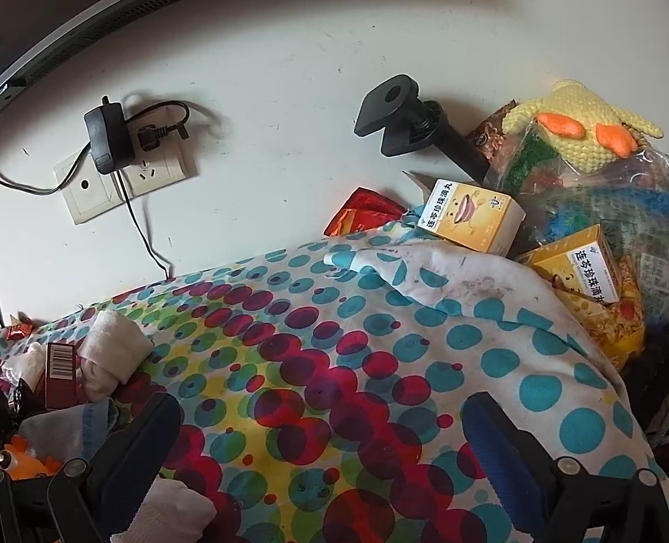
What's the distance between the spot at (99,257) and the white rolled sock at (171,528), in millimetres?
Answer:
I'd say 380 millimetres.
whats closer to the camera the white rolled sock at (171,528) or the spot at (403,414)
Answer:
The white rolled sock at (171,528) is closer to the camera.
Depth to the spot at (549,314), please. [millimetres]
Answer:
About 176 millimetres from the camera.
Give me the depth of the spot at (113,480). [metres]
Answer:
I'd say 0.055 metres.
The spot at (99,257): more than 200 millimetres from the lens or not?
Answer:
yes
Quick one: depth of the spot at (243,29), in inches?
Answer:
It's 10.8 inches away.
